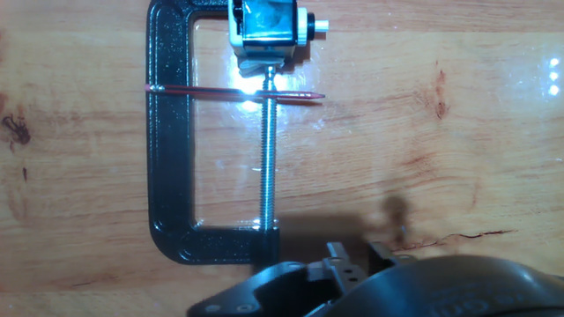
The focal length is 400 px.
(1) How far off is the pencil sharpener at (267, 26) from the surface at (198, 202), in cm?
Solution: 20 centimeters
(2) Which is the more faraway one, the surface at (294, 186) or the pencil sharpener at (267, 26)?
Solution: The surface at (294, 186)
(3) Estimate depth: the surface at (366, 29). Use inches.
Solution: 17 inches
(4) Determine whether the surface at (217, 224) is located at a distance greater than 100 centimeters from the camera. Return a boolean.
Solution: False
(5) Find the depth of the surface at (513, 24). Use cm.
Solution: 43 centimeters
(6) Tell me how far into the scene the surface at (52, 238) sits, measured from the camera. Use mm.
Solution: 424 millimeters
